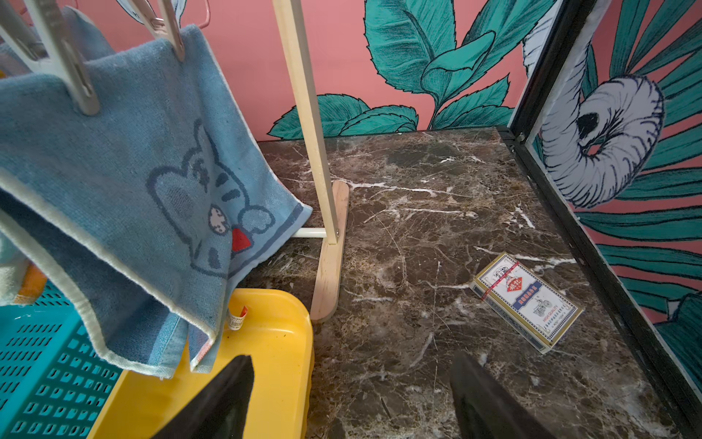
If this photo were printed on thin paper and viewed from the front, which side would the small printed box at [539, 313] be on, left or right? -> right
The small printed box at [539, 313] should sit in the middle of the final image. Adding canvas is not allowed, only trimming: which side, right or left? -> left
